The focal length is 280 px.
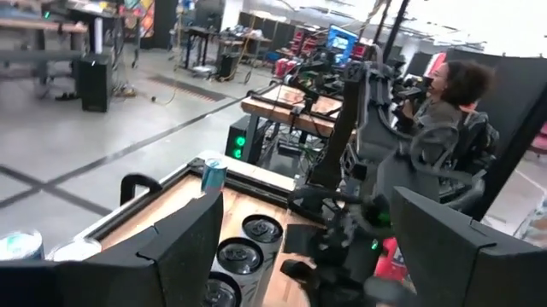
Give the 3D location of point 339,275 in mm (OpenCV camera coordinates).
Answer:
(69, 127, 294)

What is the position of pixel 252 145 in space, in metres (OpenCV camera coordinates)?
(-0.182, -0.084, 2.228)

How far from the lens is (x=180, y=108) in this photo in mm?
4051

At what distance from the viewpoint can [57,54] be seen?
3.23 meters

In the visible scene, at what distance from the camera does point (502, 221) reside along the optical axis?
2.90m

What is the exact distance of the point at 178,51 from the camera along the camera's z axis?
5.91 meters

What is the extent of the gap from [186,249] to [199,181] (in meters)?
0.74

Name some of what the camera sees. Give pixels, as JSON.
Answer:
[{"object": "person", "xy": [452, 94]}]

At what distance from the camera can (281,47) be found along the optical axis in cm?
544.5

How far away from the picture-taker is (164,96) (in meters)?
4.41

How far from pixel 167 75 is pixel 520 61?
556.2 cm

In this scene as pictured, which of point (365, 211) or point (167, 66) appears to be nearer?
point (365, 211)

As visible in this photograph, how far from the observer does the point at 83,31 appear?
3392mm

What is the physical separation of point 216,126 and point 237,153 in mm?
1448

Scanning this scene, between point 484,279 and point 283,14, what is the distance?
5.81 meters

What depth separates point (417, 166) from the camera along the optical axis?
28.5 centimetres

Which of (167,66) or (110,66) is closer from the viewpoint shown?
(110,66)

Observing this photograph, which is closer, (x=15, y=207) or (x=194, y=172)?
(x=194, y=172)
